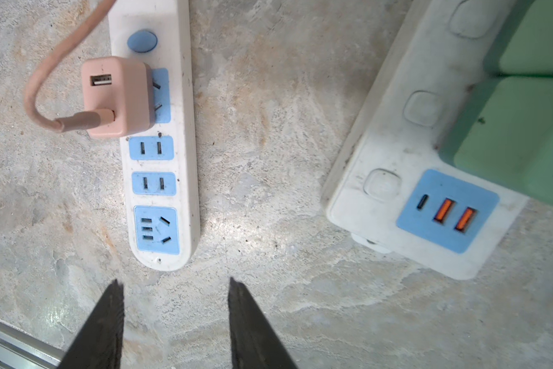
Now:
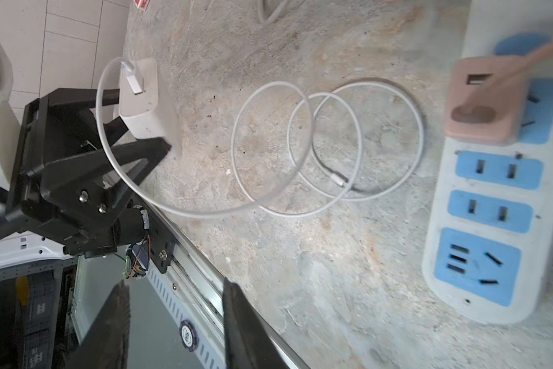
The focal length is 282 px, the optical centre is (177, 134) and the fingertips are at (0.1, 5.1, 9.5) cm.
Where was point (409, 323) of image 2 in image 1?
[143, 287]
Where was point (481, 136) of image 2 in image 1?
[113, 133]
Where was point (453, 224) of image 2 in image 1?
[138, 201]
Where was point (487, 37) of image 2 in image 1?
[122, 34]
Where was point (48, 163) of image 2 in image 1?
out of view
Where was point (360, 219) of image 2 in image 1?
[92, 212]
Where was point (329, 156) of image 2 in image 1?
[54, 158]
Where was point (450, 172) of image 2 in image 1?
[127, 158]
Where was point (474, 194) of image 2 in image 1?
[144, 172]
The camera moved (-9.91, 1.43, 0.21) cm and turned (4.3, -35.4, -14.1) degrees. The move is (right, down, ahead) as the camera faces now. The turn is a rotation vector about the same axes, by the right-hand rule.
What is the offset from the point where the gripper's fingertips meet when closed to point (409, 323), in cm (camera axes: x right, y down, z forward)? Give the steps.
Match in image 1: (143, 287)
Lens distortion: small
With the camera's turn undone = (143, 287) rotated by (-4.3, 35.4, 14.1) degrees = (283, 339)
Disparity in x = 283 − 409 = -126 px
Pixels from centre = 283 − 177 = 106 px
Depth = (focal length × move right − pixels from centre × move ahead) / disparity = (282 × (-9.91) − 106 × 0.21) / (-126) = (-2794.62 − 22.26) / (-126) = -2816.88 / (-126) = 22.4 cm
Right of the camera ≈ 18.5 cm
Down from the camera ≈ 14.0 cm
Offset = (right, down, depth) − fingertips = (18.5, 14.0, 22.4) − (0.1, 5.1, 9.5) = (18.4, 8.9, 12.9) cm
Would the fingertips close on that exact spot? no
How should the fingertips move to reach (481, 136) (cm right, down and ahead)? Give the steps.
Match in image 1: (113, 133)
Lens distortion: small
With the camera's turn undone = (113, 133) rotated by (-4.3, 35.4, 14.1) degrees = (292, 162)
Disparity in x = 292 − 481 = -189 px
Pixels from centre = 292 − 177 = 115 px
Depth = (focal length × move right − pixels from centre × move ahead) / disparity = (282 × (-9.91) − 115 × 0.21) / (-189) = (-2794.62 − 24.15) / (-189) = -2818.77 / (-189) = 14.9 cm
Right of the camera = (x − centre x) × depth / focal length = (481 − 177) × 14.9 / 282 = 16.1 cm
Down from the camera = (y − centre y) × depth / focal length = (136 − 134) × 14.9 / 282 = 0.1 cm
Offset = (right, down, depth) − fingertips = (16.1, 0.1, 14.9) − (0.1, 5.1, 9.5) = (16.0, -5.0, 5.4) cm
Would the fingertips close on that exact spot? no
